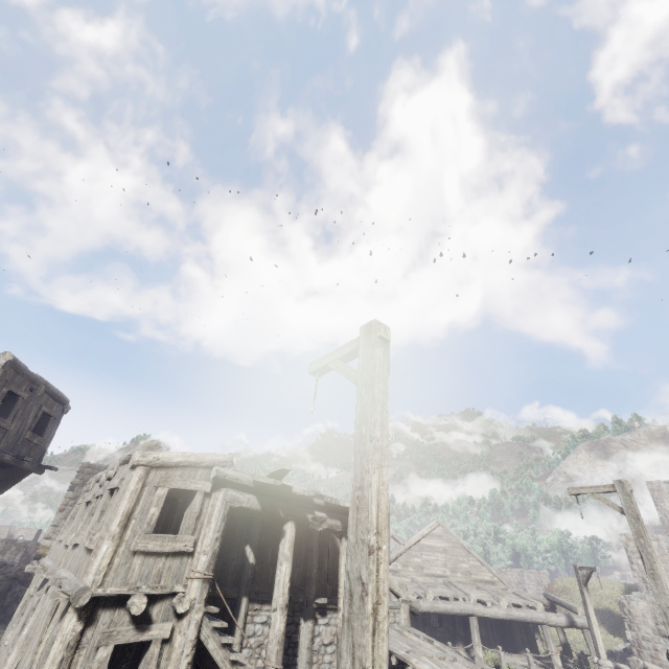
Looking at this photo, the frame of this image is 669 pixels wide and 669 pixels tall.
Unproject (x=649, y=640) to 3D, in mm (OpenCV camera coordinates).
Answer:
(16415, 15925, 17422)

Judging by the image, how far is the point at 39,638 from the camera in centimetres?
700

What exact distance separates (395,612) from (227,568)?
7580 mm

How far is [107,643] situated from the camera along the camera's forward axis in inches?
253

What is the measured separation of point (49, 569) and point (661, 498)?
47867 mm

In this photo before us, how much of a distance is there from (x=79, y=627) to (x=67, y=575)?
210 centimetres

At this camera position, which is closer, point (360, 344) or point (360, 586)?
point (360, 586)

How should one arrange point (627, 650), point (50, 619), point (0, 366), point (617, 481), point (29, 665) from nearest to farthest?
point (29, 665) < point (50, 619) < point (617, 481) < point (0, 366) < point (627, 650)

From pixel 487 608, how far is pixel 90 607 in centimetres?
1879

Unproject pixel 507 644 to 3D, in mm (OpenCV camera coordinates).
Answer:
(10425, 18676, 20156)

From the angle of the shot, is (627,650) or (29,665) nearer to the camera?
(29,665)

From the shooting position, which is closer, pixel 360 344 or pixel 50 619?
pixel 360 344

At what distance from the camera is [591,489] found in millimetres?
9891

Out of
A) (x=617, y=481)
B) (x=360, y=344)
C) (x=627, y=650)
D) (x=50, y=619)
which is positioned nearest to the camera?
(x=360, y=344)

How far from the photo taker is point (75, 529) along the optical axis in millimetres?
10562

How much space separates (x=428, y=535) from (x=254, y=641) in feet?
46.6

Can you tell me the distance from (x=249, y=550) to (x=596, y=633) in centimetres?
1719

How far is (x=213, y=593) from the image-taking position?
9570mm

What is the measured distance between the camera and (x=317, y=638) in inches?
431

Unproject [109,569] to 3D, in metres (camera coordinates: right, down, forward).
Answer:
(-4.66, 4.85, 6.91)

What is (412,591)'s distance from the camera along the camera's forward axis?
56.3 feet

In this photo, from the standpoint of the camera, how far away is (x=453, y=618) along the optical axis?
60.0ft

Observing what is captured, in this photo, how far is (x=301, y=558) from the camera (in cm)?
1166
